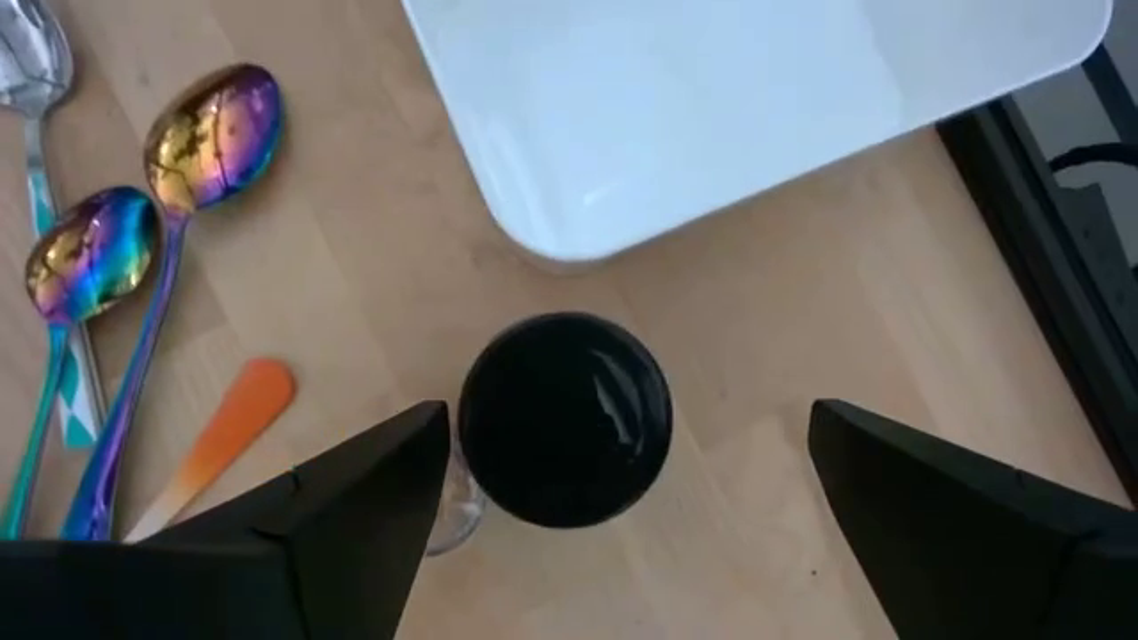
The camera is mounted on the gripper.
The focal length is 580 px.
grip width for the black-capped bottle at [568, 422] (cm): 4.4
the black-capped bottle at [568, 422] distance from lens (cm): 11.4
